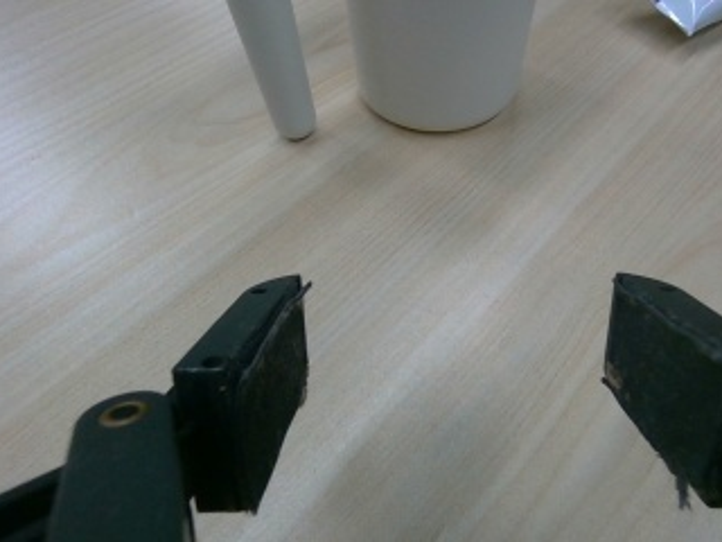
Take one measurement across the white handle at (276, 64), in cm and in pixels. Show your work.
Physical size ≈ 1.7 cm
Endpoints: (255, 73), (300, 56)
Size in the image = sqrt((300 - 255)^2 + (73 - 56)^2) = 48 px
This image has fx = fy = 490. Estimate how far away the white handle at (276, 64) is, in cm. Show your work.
Depth = focal length * physical size / size in the image = 490 * 1.7 / 48 = 17.4 cm
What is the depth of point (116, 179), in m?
0.192
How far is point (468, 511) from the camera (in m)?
0.123
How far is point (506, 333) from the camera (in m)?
0.151
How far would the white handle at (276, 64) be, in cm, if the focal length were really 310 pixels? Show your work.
Depth = focal length * physical size / size in the image = 310 * 1.7 / 48 = 11.0 cm
